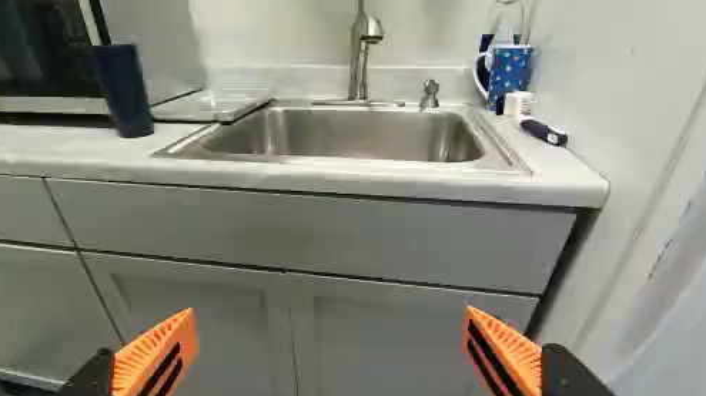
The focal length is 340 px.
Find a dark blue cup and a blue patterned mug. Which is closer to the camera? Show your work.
Dark blue cup: pixel (123, 89), depth ≈ 63.6 cm
Blue patterned mug: pixel (512, 71), depth ≈ 77.6 cm
Depths: 63.6 < 77.6
Closer to the camera: dark blue cup
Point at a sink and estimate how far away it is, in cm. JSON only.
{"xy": [350, 161], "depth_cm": 55.2}
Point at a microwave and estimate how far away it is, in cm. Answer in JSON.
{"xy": [14, 34], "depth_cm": 69.8}
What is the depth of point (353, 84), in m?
0.898
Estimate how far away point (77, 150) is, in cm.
61.8
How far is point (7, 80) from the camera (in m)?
0.764
